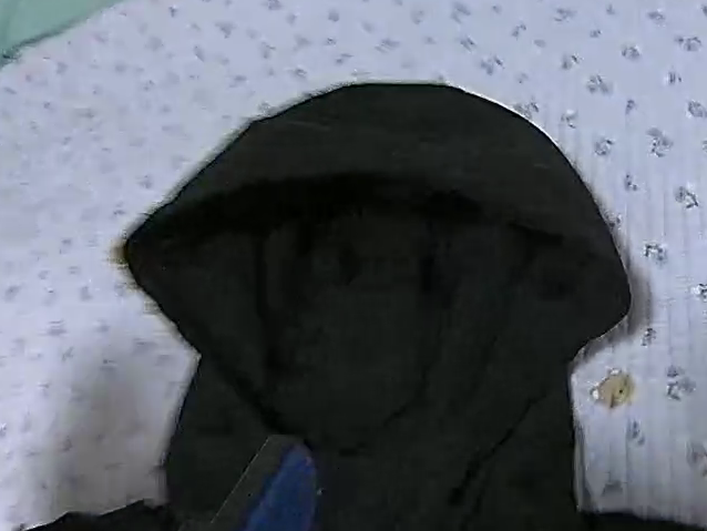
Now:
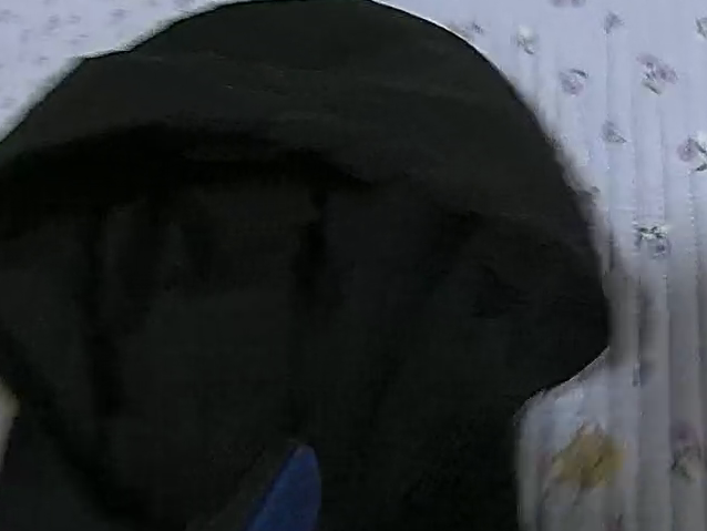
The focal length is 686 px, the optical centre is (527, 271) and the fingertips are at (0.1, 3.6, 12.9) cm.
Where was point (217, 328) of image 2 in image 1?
[360, 312]
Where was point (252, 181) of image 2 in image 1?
[382, 213]
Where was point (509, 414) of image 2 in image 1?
[564, 361]
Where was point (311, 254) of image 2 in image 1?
[427, 262]
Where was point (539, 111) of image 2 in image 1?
[580, 168]
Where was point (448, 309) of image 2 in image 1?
[524, 297]
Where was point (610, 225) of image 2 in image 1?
[628, 243]
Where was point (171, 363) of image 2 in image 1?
[326, 335]
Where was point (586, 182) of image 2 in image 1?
[612, 215]
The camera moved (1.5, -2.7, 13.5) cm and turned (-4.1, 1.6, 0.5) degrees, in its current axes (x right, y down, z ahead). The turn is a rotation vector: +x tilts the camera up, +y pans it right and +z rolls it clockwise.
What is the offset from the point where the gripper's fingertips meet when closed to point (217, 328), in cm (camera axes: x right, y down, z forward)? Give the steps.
In image 1: (360, 312)
Lens distortion: too large to triangulate
Depth by eye ≈ 24.5 cm
Right of the camera ≈ -12.0 cm
Down from the camera ≈ 2.2 cm
From the fingertips = (right, down, depth) - fingertips = (-12.0, 2.2, 24.5) - (0.1, 3.6, 12.9) = (-12.1, -1.4, 11.6) cm
Would closing now pinch that exact spot? no
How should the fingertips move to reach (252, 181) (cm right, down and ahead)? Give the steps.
In image 1: (382, 213)
Lens distortion: too large to triangulate
Depth by eye ≈ 26.2 cm
Right of the camera ≈ -11.2 cm
Down from the camera ≈ -3.7 cm
From the fingertips = (right, down, depth) - fingertips = (-11.2, -3.7, 26.2) - (0.1, 3.6, 12.9) = (-11.3, -7.3, 13.3) cm
Would closing now pinch that exact spot? no
